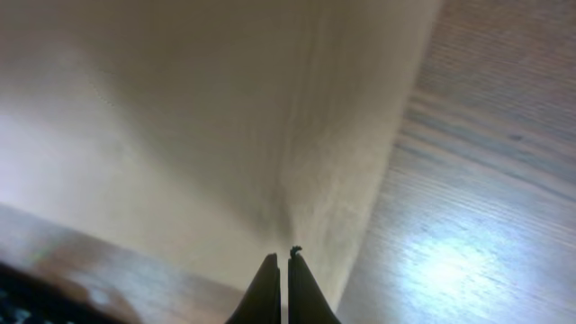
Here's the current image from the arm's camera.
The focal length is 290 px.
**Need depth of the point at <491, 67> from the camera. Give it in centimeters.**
15.4 centimeters.

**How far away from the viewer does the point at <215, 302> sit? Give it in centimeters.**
I'd say 28.7 centimeters.

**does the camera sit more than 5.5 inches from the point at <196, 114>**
Yes

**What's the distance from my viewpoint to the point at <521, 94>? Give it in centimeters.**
It's roughly 15.5 centimeters from the lens.

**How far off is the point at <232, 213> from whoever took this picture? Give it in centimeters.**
Maybe 23.4 centimeters.

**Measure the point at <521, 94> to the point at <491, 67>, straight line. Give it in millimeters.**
Just about 22 millimeters.

